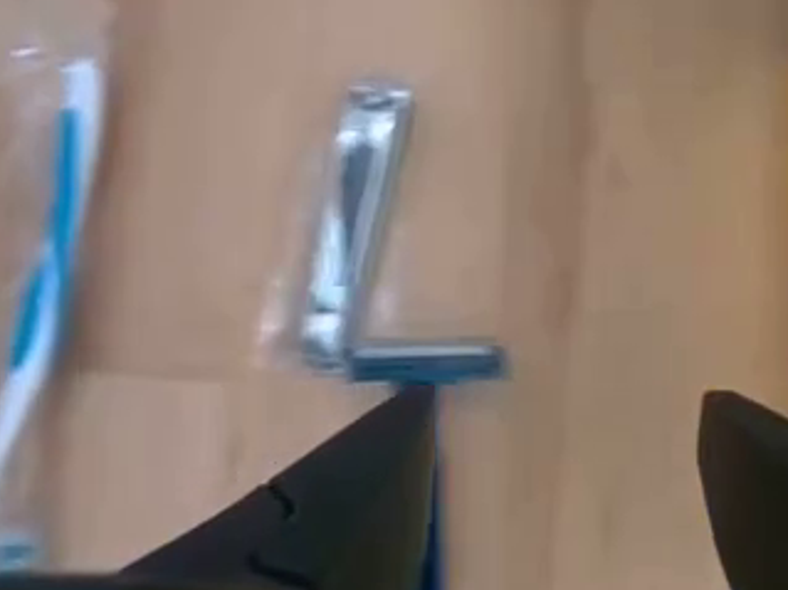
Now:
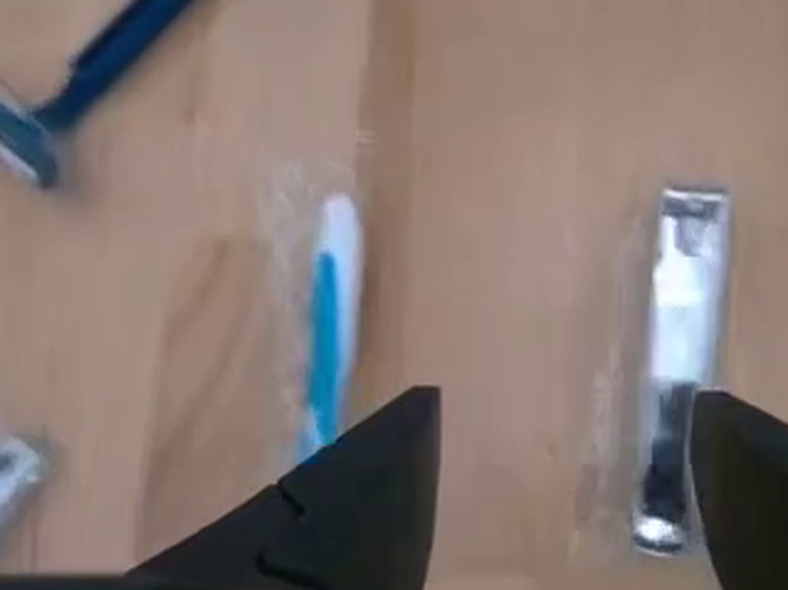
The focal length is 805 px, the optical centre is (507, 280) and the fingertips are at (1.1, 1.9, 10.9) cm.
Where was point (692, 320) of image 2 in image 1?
[367, 192]
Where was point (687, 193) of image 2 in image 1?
[376, 89]
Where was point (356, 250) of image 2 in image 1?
[98, 111]
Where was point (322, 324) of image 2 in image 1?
[62, 174]
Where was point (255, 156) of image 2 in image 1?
[11, 15]
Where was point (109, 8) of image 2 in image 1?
out of view
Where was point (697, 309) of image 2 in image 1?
[372, 184]
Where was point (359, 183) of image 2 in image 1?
[103, 52]
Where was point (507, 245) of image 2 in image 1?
[228, 120]
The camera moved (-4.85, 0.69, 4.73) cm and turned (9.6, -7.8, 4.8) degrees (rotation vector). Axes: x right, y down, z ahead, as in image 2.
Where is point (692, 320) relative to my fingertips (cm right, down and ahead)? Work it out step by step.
Match in image 1: (367, 192)
Lens distortion: small
With the camera's turn undone = (367, 192) rotated by (-9.6, 7.8, -4.8) degrees = (477, 335)
Parallax in x = 477 - 692 = -215 px
Pixels from centre = 477 - 507 = -30 px
Depth = (focal length * move right - pixels from centre * move ahead) / parallax = (805 * (-4.85) - (-30) * 4.73) / (-215) = (-3904.25 - (-141.9)) / (-215) = -3762.35 / (-215) = 17.5 cm
Right of the camera = (x - centre x) * depth / focal length = (692 - 507) * 17.5 / 805 = 4.0 cm
Down from the camera = (y - centre y) * depth / focal length = (320 - 280) * 17.5 / 805 = 0.9 cm
Offset = (right, down, depth) - fingertips = (4.0, 0.9, 17.5) - (1.1, 1.9, 10.9) = (2.9, -1.0, 6.6) cm
Between the fingers? no
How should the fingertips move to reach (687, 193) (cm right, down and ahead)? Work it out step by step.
Match in image 1: (376, 89)
Lens distortion: small
With the camera's turn undone = (376, 89) rotated by (-9.6, 7.8, -4.8) degrees = (479, 236)
Parallax in x = 479 - 687 = -208 px
Pixels from centre = 479 - 507 = -28 px
Depth = (focal length * move right - pixels from centre * move ahead) / parallax = (805 * (-4.85) - (-28) * 4.73) / (-208) = (-3904.25 - (-132.44)) / (-208) = -3771.81 / (-208) = 18.1 cm
Right of the camera = (x - centre x) * depth / focal length = (687 - 507) * 18.1 / 805 = 4.0 cm
Down from the camera = (y - centre y) * depth / focal length = (193 - 280) * 18.1 / 805 = -2.0 cm
Offset = (right, down, depth) - fingertips = (4.0, -2.0, 18.1) - (1.1, 1.9, 10.9) = (2.9, -3.9, 7.2) cm
Between the fingers? no
